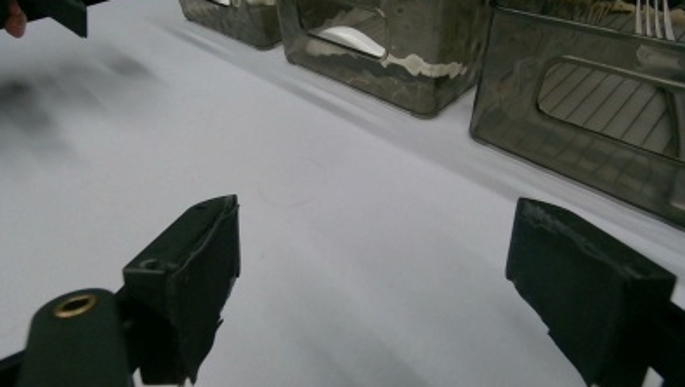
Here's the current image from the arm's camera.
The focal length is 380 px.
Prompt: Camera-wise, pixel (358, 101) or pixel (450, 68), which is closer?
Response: Pixel (450, 68).

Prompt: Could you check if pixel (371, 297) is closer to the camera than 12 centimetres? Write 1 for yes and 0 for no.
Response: 0

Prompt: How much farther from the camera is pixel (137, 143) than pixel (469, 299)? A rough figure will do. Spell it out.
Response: Ten centimetres.

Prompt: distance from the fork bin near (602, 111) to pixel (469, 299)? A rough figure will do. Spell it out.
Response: Seventeen centimetres.

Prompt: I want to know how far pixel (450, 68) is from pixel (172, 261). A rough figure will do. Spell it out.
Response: Twenty-one centimetres.

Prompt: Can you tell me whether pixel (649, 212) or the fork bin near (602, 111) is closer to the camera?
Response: Pixel (649, 212).

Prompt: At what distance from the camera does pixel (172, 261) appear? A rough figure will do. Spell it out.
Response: Six centimetres.

